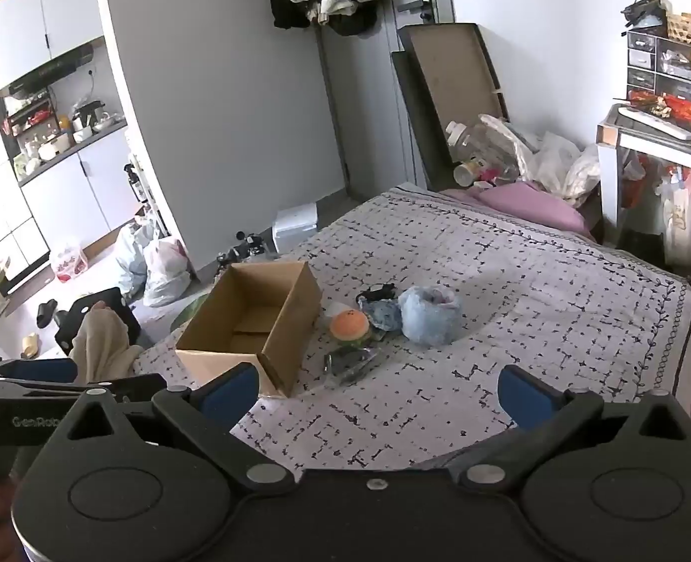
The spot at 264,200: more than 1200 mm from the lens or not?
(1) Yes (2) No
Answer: 1
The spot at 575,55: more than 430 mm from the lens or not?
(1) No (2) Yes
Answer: 2
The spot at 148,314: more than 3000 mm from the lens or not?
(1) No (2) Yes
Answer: 1
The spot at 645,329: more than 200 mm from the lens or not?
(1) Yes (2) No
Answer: 1
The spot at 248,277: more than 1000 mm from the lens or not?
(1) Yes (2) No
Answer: 2
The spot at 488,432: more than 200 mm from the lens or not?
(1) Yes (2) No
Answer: 1
